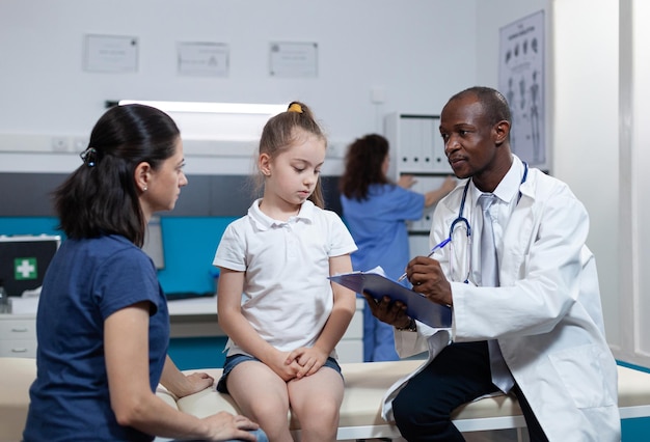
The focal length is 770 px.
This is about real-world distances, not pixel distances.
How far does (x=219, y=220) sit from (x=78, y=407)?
3.41 m

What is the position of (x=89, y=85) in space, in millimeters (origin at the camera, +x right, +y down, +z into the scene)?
(-1403, -809, 4605)

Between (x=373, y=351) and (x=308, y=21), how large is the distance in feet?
6.96

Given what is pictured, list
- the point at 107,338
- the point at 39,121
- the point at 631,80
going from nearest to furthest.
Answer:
the point at 107,338, the point at 631,80, the point at 39,121

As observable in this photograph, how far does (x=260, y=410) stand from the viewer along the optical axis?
161 cm

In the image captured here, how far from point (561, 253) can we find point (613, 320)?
6.46 feet

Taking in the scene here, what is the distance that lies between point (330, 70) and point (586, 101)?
175 cm

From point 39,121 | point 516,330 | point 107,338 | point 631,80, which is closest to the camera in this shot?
point 107,338

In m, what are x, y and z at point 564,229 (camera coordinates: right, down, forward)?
(0.55, 0.02, 1.78)

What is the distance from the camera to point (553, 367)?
1740 mm

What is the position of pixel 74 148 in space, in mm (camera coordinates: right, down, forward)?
(-1476, -425, 4543)

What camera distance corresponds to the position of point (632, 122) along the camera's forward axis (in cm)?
324

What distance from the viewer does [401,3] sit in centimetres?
508

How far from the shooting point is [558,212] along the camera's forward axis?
5.92 ft

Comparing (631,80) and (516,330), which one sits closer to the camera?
(516,330)

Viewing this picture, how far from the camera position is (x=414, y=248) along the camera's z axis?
5031mm

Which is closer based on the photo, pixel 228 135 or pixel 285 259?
pixel 285 259

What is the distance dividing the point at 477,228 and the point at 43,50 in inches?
136

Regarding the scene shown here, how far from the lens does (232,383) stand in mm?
1758

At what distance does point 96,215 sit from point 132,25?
366cm

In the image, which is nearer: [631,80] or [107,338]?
[107,338]

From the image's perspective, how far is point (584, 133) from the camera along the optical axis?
3805mm

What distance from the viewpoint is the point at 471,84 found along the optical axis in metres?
5.18
